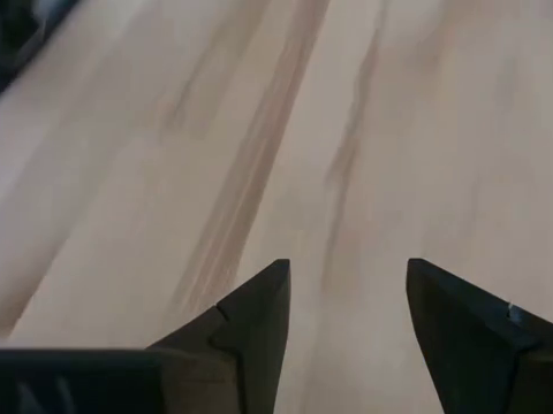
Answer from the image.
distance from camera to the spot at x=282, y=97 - 252 mm.
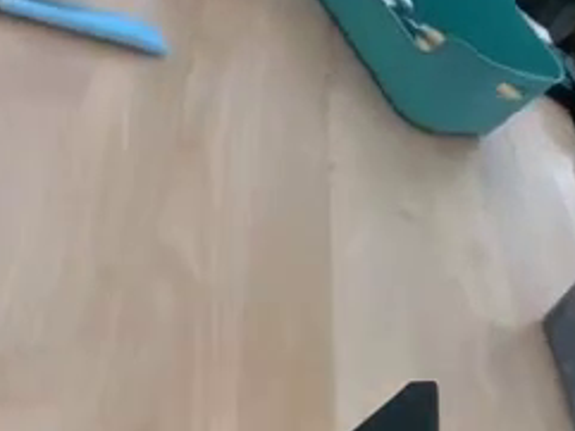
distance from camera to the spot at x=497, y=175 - 594 mm.
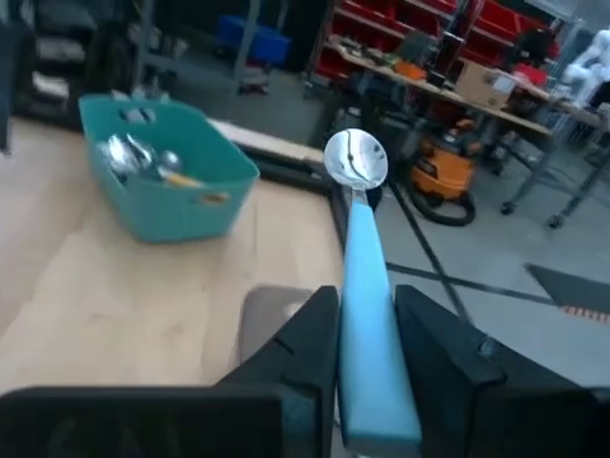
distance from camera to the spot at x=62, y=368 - 297 mm.
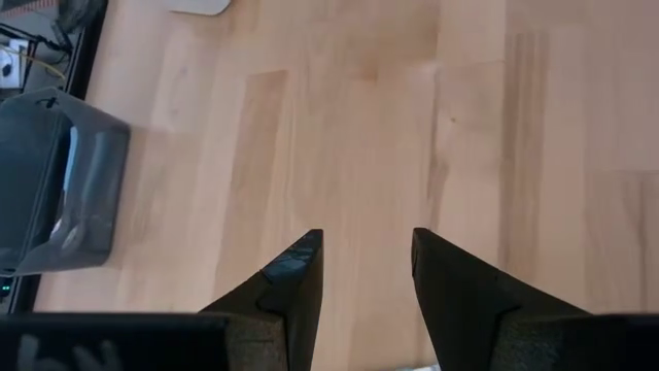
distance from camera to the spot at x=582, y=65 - 211 mm.
